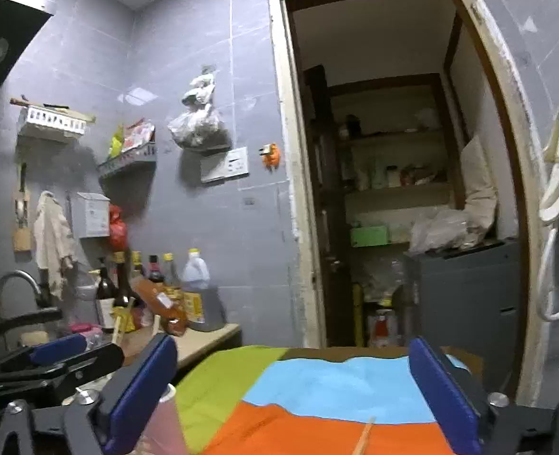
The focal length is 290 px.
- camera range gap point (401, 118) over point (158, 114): 90.2 cm
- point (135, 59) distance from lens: 110.9 cm
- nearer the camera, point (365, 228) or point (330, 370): point (330, 370)
